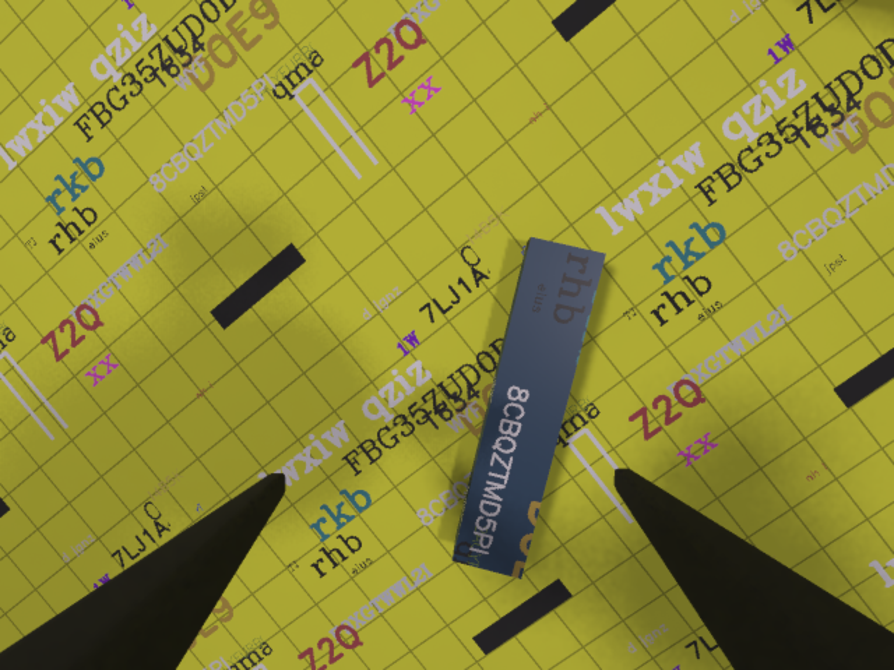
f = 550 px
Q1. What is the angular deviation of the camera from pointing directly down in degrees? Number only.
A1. 7

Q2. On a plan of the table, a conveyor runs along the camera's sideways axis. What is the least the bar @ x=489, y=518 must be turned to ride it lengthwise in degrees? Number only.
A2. 77

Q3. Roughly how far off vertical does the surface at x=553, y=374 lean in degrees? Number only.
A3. 90

